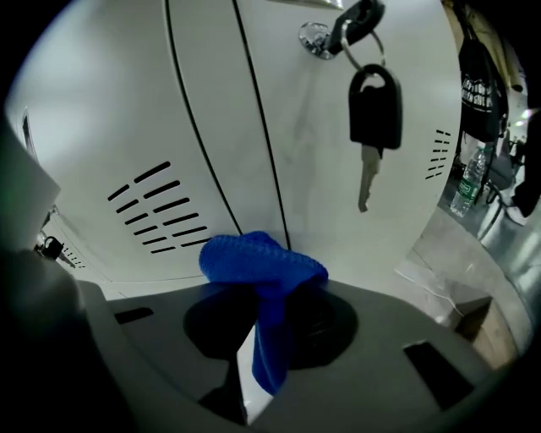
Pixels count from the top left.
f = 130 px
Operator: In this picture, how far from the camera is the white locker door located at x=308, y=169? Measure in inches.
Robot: about 2.6 inches
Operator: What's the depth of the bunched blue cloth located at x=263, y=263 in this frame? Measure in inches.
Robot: about 2.9 inches
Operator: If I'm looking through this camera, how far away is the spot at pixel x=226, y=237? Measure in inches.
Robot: about 3.2 inches
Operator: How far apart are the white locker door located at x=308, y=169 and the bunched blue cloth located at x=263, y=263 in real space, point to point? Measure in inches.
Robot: about 2.4 inches
